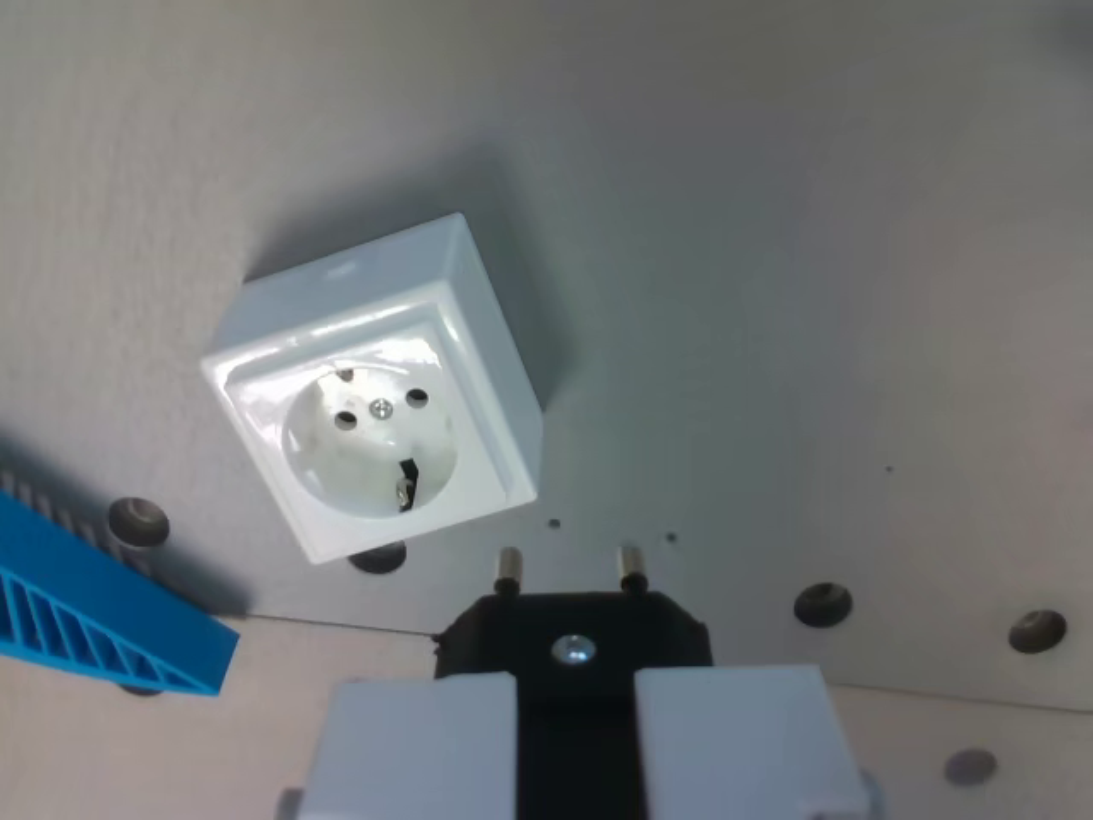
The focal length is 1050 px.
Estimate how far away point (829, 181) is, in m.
0.259
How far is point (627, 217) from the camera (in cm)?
26.3
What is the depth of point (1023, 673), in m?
0.337
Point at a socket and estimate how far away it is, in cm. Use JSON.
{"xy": [362, 368], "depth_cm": 23.2}
